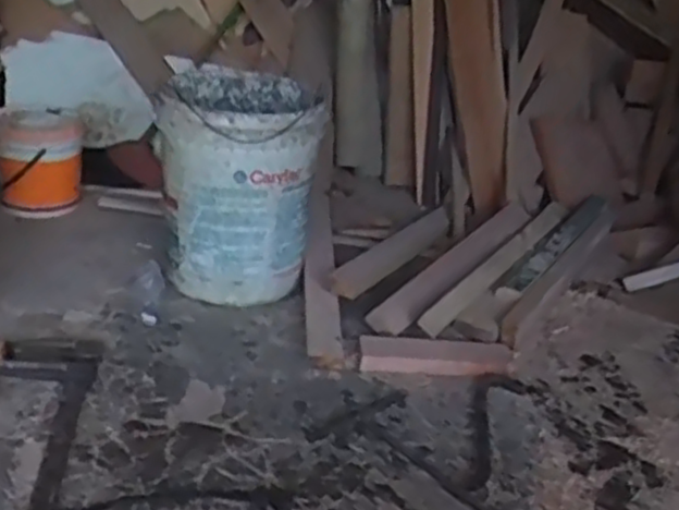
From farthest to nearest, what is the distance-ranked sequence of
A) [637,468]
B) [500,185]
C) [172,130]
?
1. [500,185]
2. [172,130]
3. [637,468]

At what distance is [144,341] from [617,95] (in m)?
1.644

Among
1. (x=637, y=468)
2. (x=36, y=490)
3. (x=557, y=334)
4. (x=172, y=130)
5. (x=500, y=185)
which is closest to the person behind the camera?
(x=36, y=490)

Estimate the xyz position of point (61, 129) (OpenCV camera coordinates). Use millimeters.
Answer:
(-570, -258, 1701)

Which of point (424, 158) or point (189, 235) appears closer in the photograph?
point (189, 235)

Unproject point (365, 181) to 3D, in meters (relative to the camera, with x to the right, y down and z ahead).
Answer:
(0.066, -0.189, 2.139)

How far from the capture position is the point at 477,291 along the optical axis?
1.599 metres

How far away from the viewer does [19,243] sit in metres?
1.644

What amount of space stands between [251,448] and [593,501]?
48.3 cm

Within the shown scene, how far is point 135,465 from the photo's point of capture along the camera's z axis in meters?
1.122

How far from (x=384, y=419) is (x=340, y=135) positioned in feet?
3.428

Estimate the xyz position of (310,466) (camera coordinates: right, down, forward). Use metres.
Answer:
(-0.040, 0.292, 1.148)

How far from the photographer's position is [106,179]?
1940 millimetres

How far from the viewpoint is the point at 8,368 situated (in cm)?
124.8

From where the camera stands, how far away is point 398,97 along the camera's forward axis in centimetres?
205.5

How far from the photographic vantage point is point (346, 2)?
6.850ft

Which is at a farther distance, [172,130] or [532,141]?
[532,141]

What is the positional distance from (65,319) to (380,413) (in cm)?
55.7

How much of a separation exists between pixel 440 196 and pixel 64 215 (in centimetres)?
89.4

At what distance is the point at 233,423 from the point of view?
1206mm

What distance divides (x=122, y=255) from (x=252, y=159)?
448mm

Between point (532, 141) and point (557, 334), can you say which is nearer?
point (557, 334)

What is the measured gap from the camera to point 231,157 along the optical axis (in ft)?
4.517
